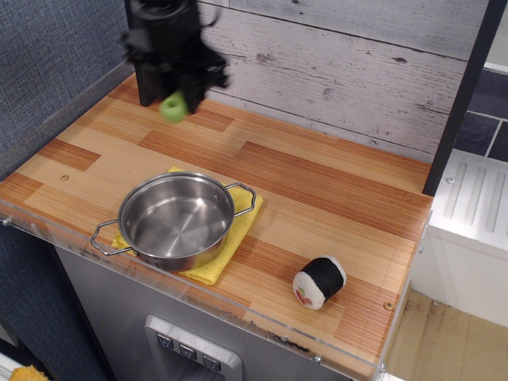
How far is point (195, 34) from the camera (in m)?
0.42
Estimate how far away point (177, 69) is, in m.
0.42
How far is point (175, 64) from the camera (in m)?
0.42
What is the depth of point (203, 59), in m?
0.40
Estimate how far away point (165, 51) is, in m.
0.40
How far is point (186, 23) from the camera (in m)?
0.40
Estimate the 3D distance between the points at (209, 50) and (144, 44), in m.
0.06
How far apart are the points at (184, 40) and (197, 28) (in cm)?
2.2
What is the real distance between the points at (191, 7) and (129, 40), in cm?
6.4
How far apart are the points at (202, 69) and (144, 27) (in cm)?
6.0
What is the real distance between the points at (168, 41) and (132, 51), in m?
0.06
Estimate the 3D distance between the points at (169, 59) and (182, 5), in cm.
4.8
